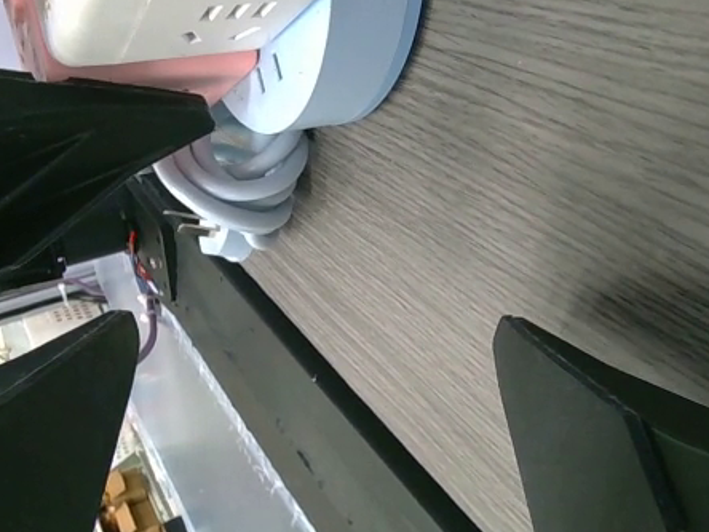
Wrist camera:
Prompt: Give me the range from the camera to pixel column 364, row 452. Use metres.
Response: approx. 0.27 metres

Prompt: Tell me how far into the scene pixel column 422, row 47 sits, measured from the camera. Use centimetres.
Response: approx. 17 centimetres

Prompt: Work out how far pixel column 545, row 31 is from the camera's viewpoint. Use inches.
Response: approx. 5 inches

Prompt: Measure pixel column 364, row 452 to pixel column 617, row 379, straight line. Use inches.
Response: approx. 7 inches

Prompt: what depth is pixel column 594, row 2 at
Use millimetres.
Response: approx. 122 millimetres

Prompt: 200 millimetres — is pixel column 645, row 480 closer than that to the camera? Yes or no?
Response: yes

